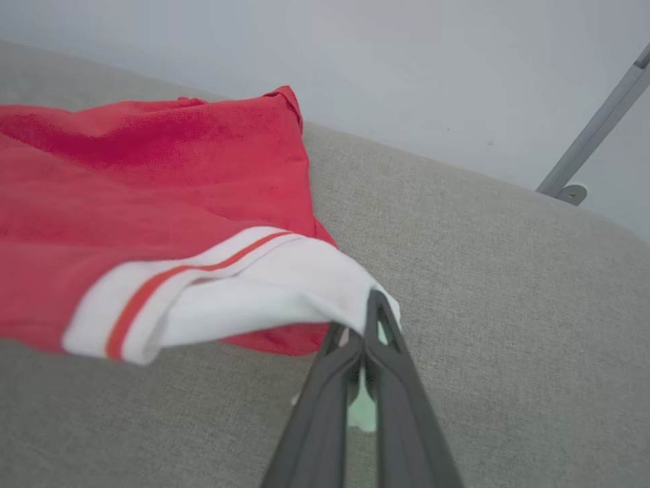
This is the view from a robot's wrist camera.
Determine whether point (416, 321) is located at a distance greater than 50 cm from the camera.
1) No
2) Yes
1
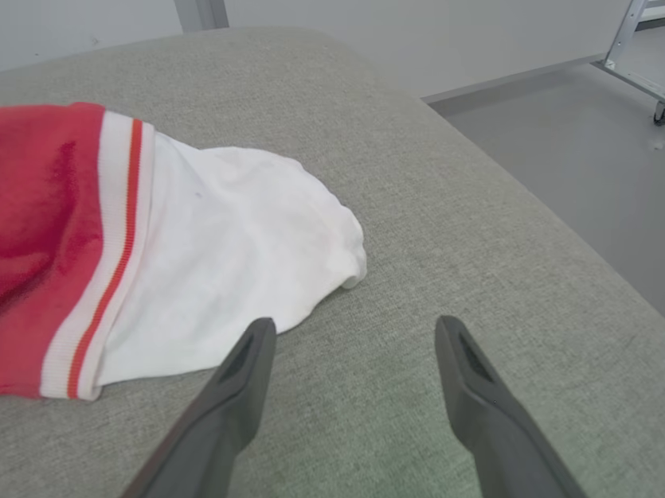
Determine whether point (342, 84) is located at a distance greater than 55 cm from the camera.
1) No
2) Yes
1
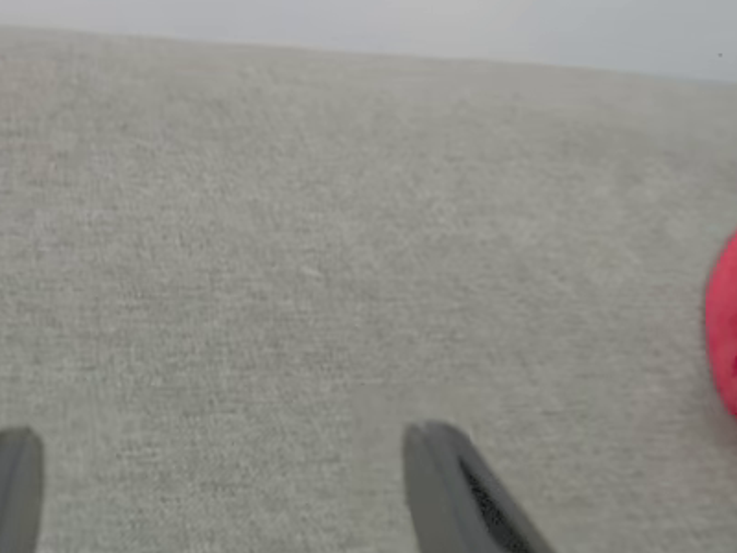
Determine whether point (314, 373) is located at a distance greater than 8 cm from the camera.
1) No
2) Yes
2
